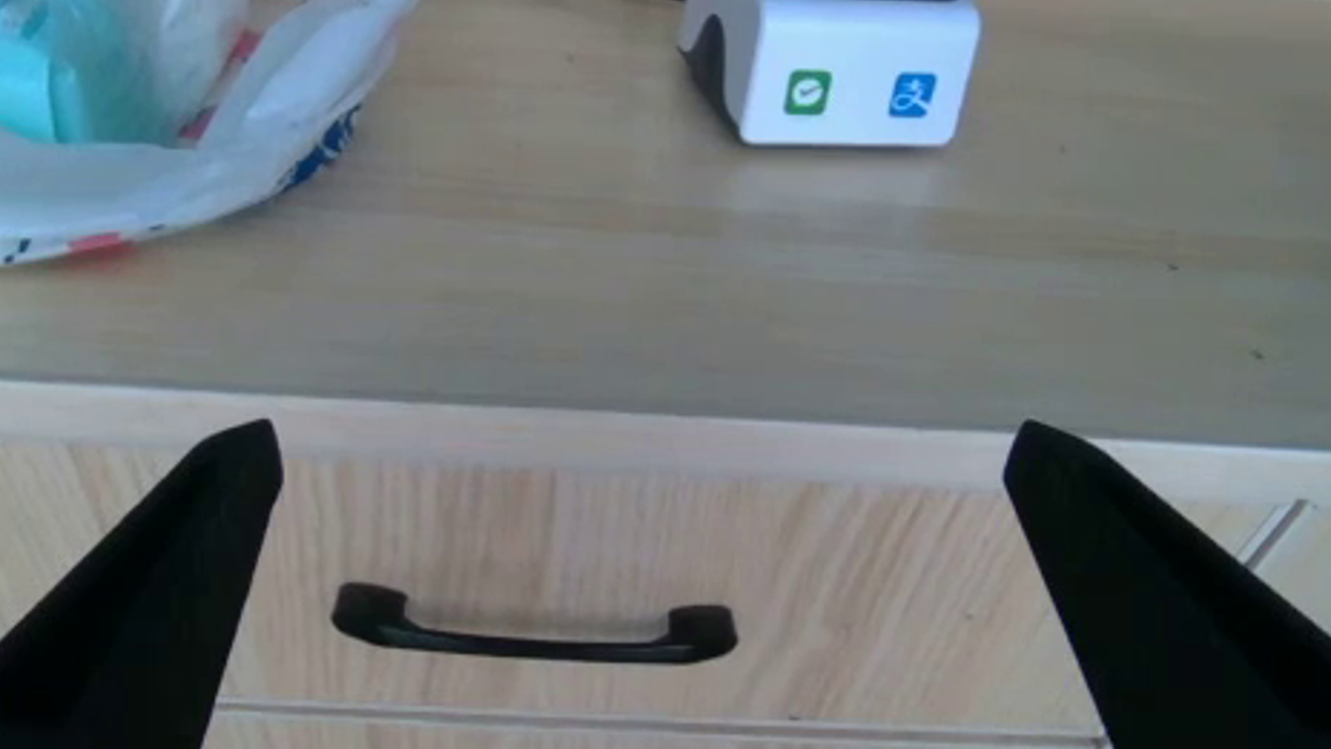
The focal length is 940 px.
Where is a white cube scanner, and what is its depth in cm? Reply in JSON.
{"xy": [827, 41], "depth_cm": 35.8}
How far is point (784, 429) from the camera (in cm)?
25.7
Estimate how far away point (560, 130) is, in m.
0.38
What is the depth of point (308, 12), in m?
0.29
